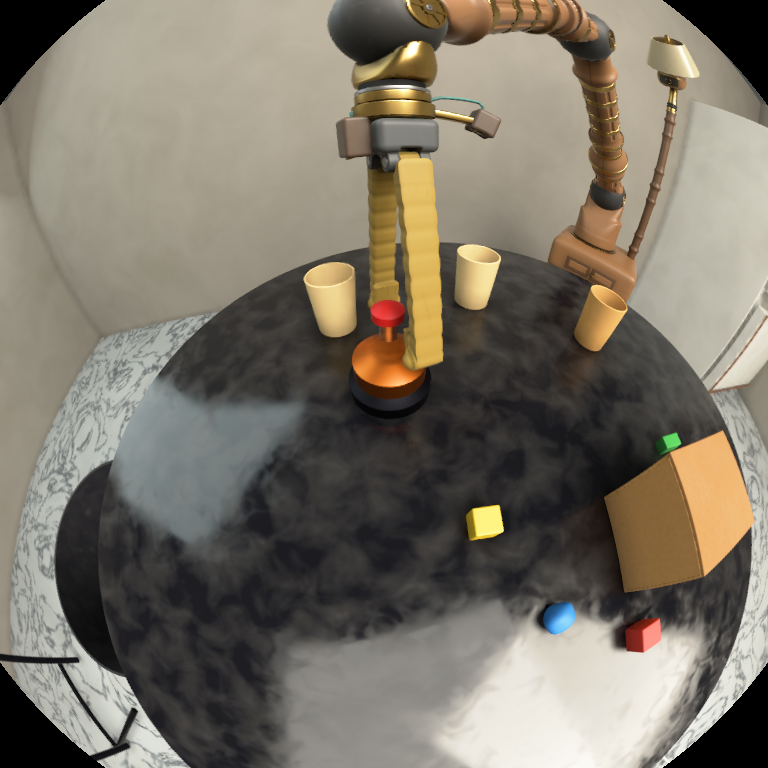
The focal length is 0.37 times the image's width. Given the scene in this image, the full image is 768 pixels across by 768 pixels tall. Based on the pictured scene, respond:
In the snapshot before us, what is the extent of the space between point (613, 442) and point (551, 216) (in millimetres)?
1641

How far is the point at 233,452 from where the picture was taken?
0.300 meters

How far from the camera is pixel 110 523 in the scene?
0.222m

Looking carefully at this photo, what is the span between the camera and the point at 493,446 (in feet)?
0.977

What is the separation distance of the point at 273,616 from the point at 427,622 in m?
0.141

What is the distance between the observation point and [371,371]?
298 millimetres

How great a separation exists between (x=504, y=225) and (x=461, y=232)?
0.881ft

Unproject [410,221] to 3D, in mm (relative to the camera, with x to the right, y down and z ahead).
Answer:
(20, -126, 196)

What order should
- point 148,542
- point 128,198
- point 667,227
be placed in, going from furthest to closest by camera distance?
1. point 667,227
2. point 128,198
3. point 148,542

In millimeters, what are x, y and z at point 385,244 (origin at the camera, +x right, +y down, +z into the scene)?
(2, -157, 296)

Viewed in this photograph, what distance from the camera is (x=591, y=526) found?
22.6cm

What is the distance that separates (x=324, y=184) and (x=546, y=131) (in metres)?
1.229

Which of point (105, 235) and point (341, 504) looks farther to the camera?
point (105, 235)

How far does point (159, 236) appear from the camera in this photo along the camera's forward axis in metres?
1.250

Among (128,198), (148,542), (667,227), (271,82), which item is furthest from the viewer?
(667,227)

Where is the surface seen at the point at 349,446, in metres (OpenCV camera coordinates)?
(-0.038, 0.068, 0.305)

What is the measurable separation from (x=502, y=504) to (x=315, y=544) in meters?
0.189

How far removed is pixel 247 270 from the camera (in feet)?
5.118

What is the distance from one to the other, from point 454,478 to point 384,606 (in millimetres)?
145

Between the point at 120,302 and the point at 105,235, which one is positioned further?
the point at 120,302

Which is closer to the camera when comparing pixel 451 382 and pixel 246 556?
pixel 246 556

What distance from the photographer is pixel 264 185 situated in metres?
1.161

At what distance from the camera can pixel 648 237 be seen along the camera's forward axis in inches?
49.51
